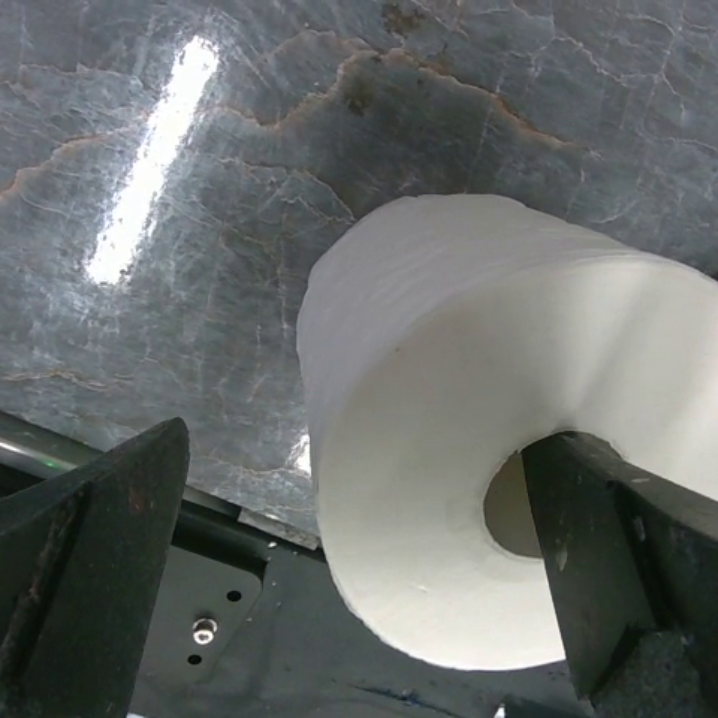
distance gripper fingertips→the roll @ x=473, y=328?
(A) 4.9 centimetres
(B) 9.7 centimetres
A
